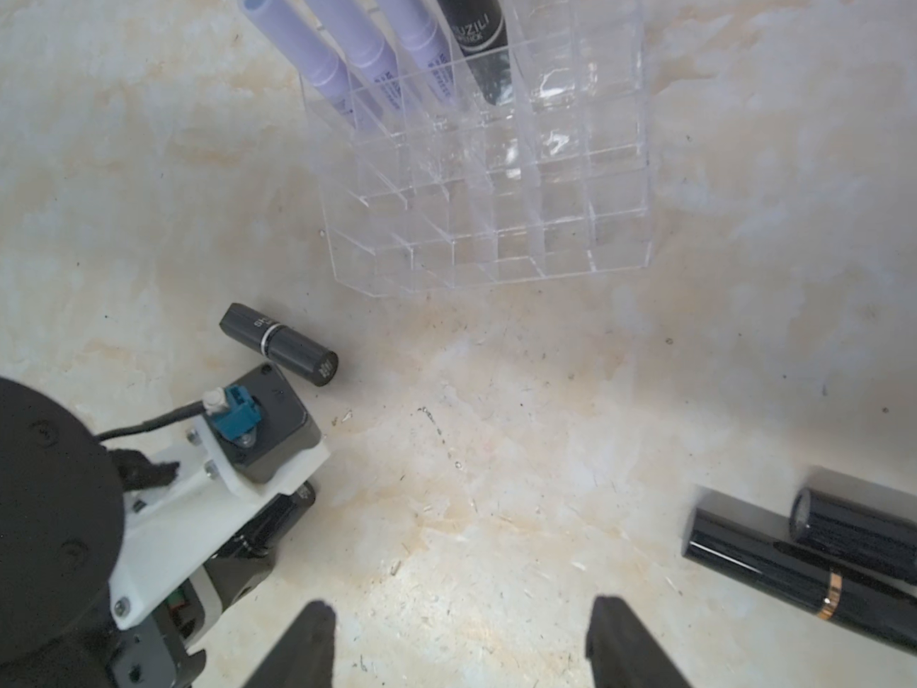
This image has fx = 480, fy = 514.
(1) If the black lipstick located at <469, 10> were moved to exactly where the short black stick located at <280, 346> is, would it look smaller in the photo?
Solution: yes
(2) To bring the black lipstick located at <469, 10> toward the short black stick located at <280, 346>, should the gripper drag it leftward in the image?
Solution: yes
(3) If the short black stick located at <280, 346> drifted to the right in the image and the black lipstick located at <469, 10> didn't move, would the two get closer horizontally?
Solution: yes
(4) Which statement about distance from the camera is true: the short black stick located at <280, 346> is nearer or the black lipstick located at <469, 10> is nearer?
Solution: the black lipstick is nearer
